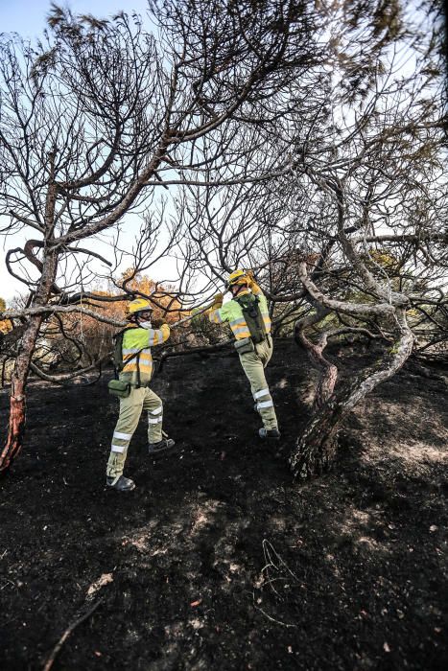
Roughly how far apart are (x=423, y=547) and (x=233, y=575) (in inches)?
58.5

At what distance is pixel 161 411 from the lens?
418 cm

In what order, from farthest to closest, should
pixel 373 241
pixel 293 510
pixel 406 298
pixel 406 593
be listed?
pixel 373 241, pixel 406 298, pixel 293 510, pixel 406 593

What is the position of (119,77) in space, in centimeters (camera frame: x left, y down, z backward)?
(109, -270, -336)

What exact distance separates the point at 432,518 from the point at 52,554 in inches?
127

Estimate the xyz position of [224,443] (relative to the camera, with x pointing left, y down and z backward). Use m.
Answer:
(-0.01, 1.43, -4.24)

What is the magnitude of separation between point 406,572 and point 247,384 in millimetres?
3934

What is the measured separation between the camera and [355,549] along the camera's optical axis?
2525mm

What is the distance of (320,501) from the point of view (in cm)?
306

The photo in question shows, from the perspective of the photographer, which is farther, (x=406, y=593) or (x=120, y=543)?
(x=120, y=543)

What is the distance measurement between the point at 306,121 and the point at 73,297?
12.4ft

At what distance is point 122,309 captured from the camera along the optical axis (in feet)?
52.1

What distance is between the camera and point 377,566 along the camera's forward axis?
2.37 meters

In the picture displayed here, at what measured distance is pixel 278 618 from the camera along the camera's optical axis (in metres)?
2.08

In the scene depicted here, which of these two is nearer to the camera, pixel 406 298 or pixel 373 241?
pixel 406 298

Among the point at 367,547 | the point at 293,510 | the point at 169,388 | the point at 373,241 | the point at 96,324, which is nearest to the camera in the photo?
the point at 367,547

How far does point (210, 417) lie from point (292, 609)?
303 cm

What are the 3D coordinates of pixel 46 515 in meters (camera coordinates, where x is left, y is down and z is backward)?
(1.73, 1.76, -3.13)

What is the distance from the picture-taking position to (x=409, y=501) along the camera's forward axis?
2.97 metres

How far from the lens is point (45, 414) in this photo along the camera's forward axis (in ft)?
17.9

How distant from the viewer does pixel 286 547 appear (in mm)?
2592

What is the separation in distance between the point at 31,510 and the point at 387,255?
6.22m

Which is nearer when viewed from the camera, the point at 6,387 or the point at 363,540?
the point at 363,540
